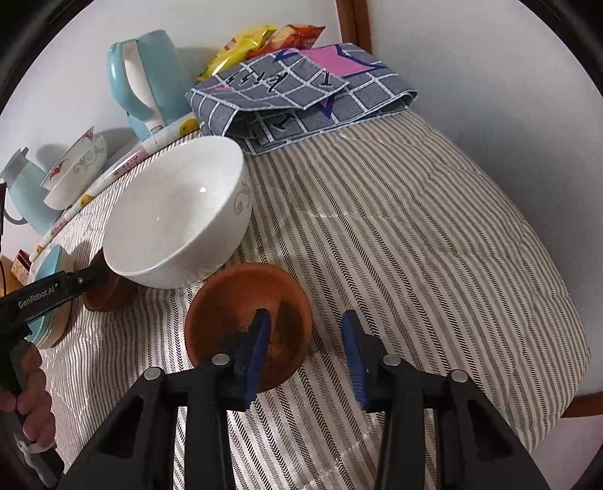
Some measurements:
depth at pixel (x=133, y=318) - 0.152 m
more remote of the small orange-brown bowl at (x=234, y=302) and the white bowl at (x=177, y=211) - the white bowl
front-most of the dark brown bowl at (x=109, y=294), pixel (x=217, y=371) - pixel (x=217, y=371)
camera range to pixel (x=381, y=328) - 0.126 m
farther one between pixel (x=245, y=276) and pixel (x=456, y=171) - pixel (x=456, y=171)
